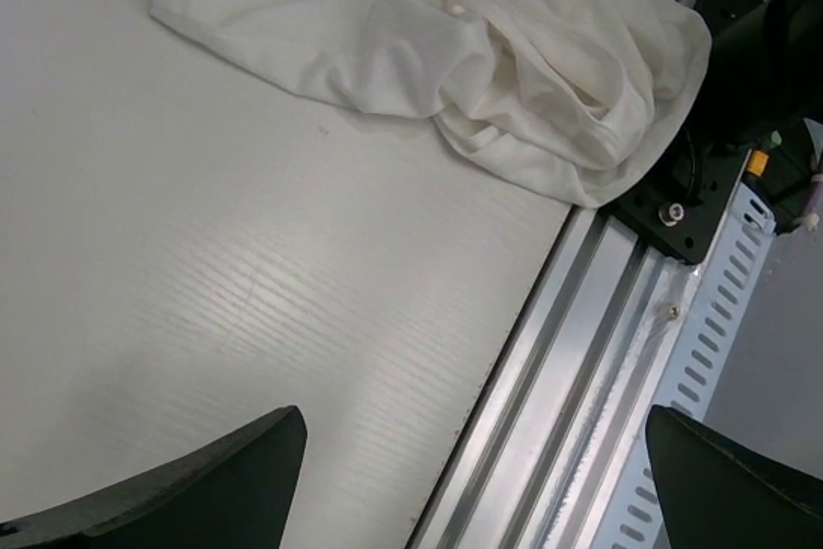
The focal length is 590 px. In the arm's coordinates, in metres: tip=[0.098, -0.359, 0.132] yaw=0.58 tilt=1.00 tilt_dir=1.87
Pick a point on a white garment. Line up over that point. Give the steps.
White garment: pixel (561, 85)
Where the gripper would land: (366, 406)
Error right in the image: about 0.081 m
Error up in the image: about 0.146 m
Image right, in the arm's axes = (cos(yaw), sin(yaw)) = (cos(0.58), sin(0.58)) = (0.836, 0.548)
Image up, in the arm's axes = (-sin(yaw), cos(yaw)) = (-0.548, 0.836)
Move = error right * image right + error up * image up = 0.081 * (0.836, 0.548) + 0.146 * (-0.548, 0.836) = (-0.012, 0.166) m
Target = tip + move = (0.098, -0.359) + (-0.012, 0.166) = (0.086, -0.193) m
Distance to move = sqrt((-0.012)^2 + 0.166^2) = 0.166 m
Lined up before moving (within 0.02 m)? 0.166 >= 0.02, so no
